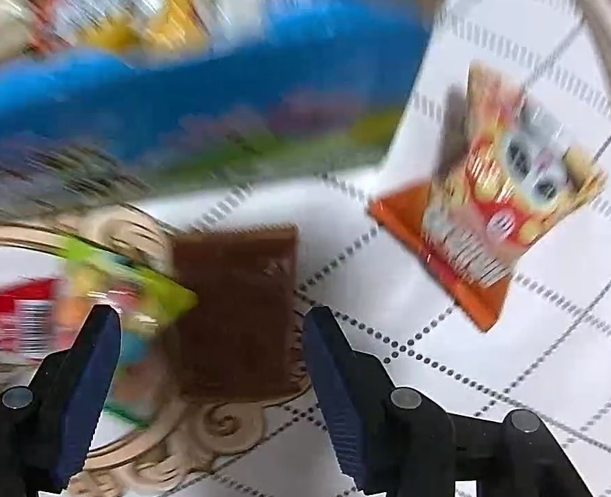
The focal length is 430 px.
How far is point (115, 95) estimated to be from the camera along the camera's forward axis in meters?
0.097

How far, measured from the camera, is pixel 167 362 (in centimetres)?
19.8

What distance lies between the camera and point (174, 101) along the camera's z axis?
107 mm

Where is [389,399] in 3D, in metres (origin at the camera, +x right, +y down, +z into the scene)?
(0.017, 0.029, 0.078)

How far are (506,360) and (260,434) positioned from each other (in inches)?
4.96

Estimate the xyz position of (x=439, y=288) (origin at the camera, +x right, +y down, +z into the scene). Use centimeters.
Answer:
(6.4, 2.0, 19.7)

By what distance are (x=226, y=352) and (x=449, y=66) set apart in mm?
180

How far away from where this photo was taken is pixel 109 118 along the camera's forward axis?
0.108m

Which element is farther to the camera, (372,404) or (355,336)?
(355,336)

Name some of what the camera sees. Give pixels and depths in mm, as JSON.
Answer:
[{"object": "candy bag", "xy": [122, 296], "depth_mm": 193}, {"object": "brown packet", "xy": [237, 311], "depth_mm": 199}, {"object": "orange bag", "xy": [488, 186], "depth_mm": 166}]

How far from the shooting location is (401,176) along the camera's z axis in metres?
0.197

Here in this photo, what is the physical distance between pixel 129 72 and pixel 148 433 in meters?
0.182

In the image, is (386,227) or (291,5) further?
(386,227)

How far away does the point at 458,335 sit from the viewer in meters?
0.195

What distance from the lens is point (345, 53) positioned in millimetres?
101

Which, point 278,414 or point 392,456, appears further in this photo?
point 278,414

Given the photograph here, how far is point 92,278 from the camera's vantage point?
0.193 m

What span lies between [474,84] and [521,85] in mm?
47
